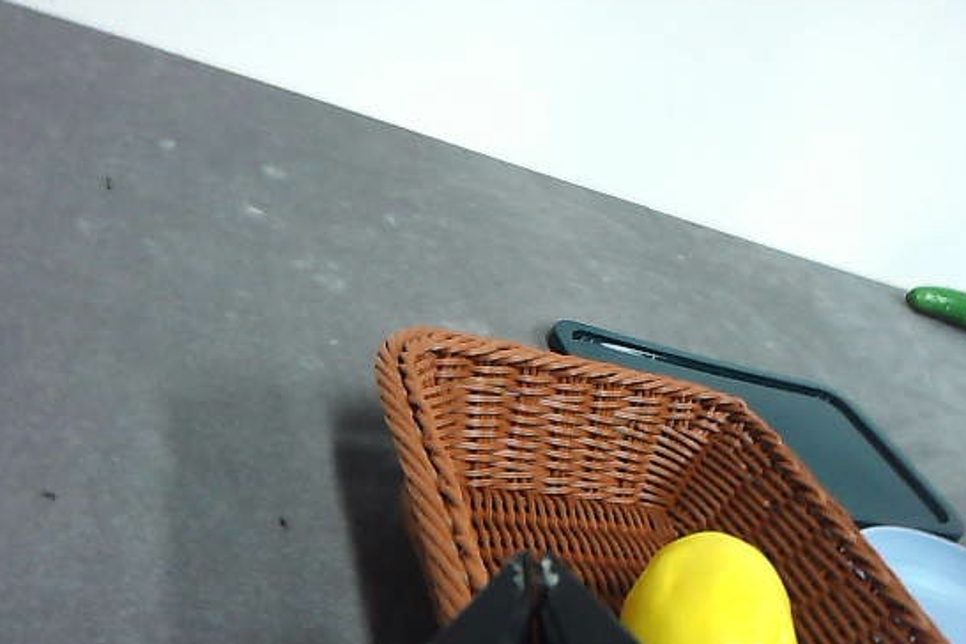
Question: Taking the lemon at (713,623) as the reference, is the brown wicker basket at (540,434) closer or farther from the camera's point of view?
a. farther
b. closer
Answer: a

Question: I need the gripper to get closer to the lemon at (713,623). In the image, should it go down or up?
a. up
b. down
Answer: b

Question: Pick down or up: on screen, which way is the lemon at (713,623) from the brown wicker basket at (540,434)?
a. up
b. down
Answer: b

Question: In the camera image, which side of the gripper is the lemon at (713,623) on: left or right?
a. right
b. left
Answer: a

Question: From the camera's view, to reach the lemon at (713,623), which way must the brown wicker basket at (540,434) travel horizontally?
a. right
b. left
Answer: a

